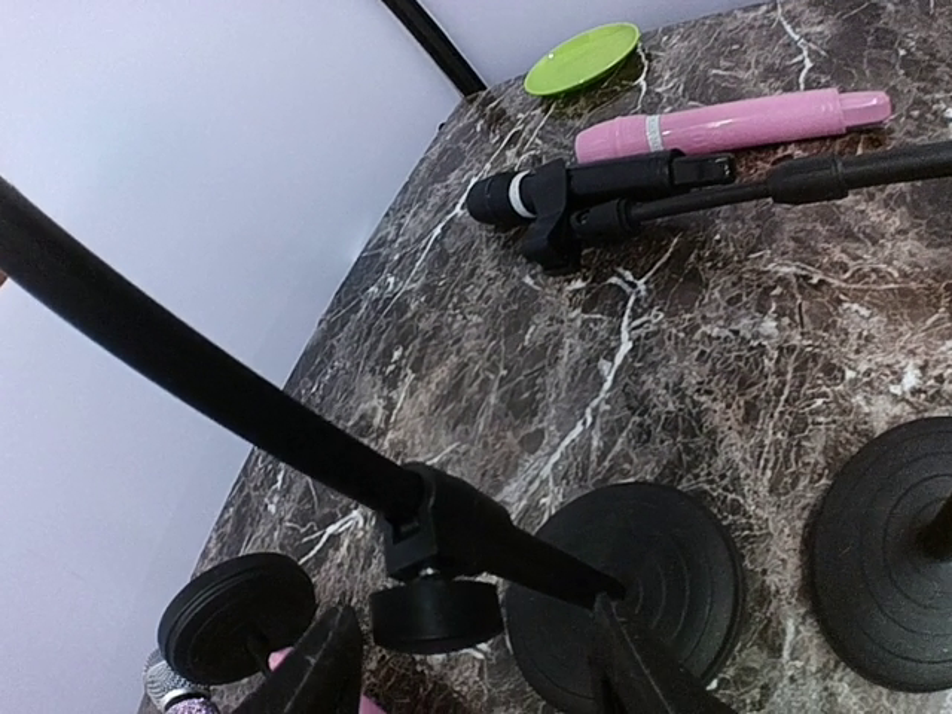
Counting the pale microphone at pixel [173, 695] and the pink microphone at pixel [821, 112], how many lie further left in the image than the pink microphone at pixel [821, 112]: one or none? one
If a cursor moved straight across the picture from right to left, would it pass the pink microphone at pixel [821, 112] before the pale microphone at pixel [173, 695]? yes
